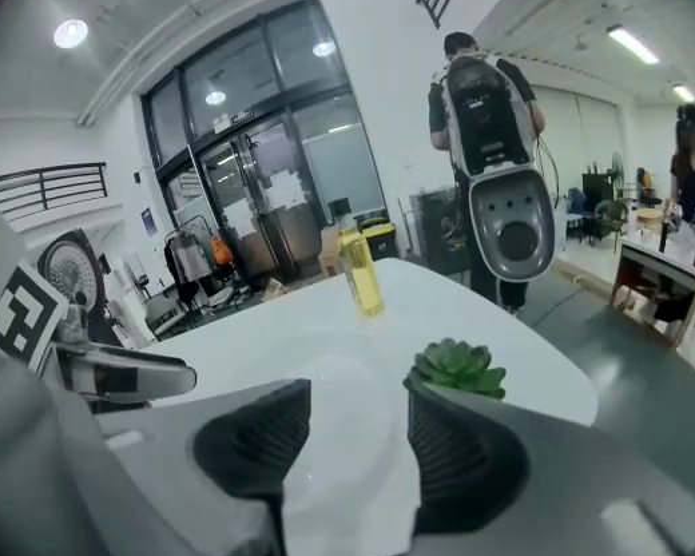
The estimated distance from the surface at (255, 275) to the surface at (235, 302) is 0.57 m.
The surface at (235, 302) has a depth from the camera of 2.96 m.
The distance between the lens and the surface at (448, 308) is 0.30 m.
